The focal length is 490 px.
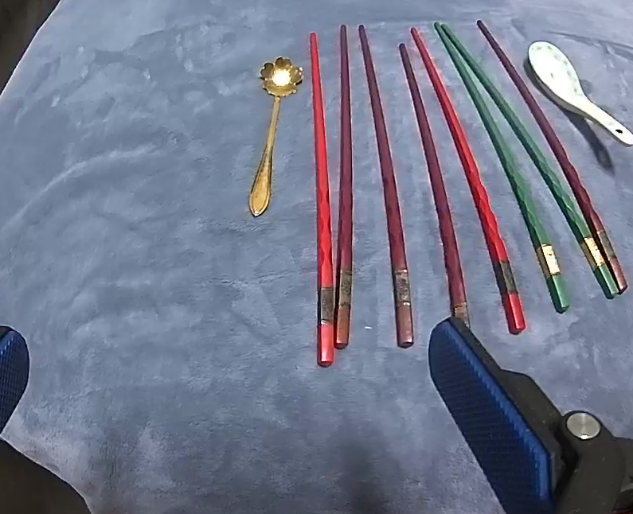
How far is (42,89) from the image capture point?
1.036 ft

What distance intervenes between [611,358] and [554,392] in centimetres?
4.4

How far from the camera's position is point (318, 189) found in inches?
11.01

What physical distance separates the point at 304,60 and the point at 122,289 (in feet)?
0.662

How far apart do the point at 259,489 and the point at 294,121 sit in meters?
0.218

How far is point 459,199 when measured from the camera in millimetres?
281

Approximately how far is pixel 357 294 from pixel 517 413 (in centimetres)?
17.3

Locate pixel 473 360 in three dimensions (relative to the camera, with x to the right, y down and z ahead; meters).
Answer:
(0.034, 0.023, 0.102)

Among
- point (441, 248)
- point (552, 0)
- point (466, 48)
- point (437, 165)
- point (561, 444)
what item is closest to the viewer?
point (561, 444)

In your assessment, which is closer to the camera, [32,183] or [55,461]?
[55,461]

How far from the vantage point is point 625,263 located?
263 millimetres

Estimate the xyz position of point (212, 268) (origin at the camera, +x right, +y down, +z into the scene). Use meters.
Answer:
(-0.055, 0.007, 0.258)

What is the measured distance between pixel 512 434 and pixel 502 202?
0.222 metres

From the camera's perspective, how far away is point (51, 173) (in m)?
0.282

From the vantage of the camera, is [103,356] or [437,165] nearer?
[103,356]

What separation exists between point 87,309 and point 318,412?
0.133 metres

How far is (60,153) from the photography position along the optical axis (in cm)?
28.9

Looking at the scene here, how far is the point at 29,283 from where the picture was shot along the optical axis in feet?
0.815

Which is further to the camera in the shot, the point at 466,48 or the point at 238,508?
the point at 466,48

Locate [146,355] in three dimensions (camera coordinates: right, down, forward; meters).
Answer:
(-0.084, 0.052, 0.236)

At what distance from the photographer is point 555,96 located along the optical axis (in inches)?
12.41

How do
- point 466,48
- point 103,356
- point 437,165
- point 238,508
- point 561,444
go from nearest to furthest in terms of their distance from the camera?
point 561,444 < point 238,508 < point 103,356 < point 437,165 < point 466,48

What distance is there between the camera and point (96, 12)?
1.176 ft
